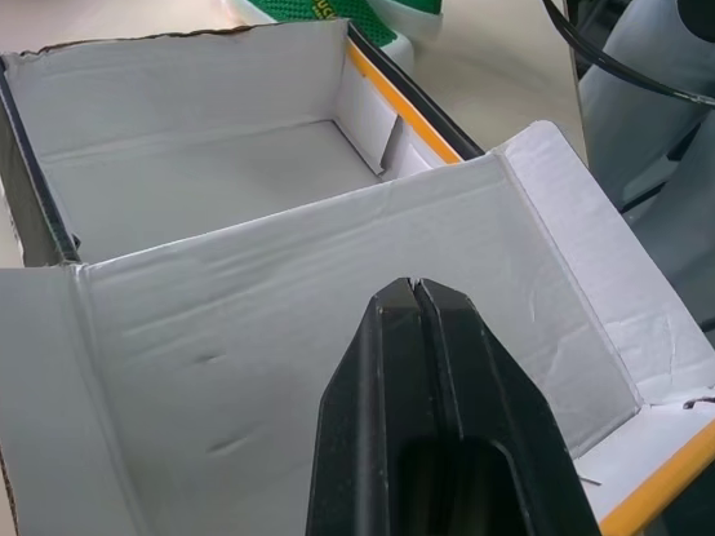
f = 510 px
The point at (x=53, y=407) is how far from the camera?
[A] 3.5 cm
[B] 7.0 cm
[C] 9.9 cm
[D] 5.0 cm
[C] 9.9 cm
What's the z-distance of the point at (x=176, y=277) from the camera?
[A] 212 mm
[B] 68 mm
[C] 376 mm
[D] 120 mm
[D] 120 mm
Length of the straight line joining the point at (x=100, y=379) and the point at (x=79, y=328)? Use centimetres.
1.2 cm
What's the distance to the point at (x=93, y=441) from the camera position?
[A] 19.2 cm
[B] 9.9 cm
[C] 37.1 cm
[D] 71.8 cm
[B] 9.9 cm
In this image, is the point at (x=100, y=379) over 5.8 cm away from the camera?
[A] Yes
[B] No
[A] Yes
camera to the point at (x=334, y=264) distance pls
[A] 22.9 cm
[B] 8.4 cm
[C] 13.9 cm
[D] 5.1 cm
[C] 13.9 cm
